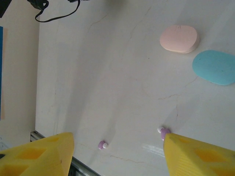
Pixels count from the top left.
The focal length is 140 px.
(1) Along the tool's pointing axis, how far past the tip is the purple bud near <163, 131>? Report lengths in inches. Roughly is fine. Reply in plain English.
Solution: Along where the gripper points, the separation between its tips and the purple bud near <163, 131> is 5 inches.
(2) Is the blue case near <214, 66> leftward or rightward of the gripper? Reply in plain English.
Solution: The side of the gripper that the blue case near <214, 66> is on is the right.
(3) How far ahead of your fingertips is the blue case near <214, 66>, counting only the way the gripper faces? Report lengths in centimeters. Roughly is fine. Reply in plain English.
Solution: Along the tool axis, the blue case near <214, 66> sits beyond the tool tip by 12 centimeters.
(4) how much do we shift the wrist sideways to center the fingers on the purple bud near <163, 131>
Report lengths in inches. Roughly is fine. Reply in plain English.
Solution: For the fingers to line up with the purple bud near <163, 131>, the hand should shift 3 inches right.
